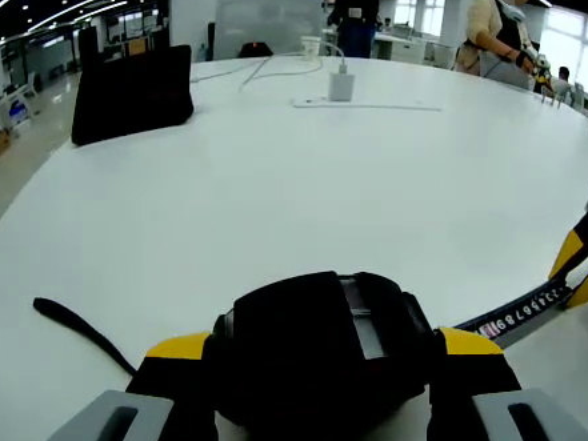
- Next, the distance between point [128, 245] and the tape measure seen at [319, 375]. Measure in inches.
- 8.4 inches
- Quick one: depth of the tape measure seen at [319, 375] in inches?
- 2.7 inches
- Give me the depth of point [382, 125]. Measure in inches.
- 16.1 inches
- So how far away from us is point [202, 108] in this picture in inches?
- 18.4 inches
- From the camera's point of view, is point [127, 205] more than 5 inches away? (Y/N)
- Y
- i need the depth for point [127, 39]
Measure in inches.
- 160.0 inches
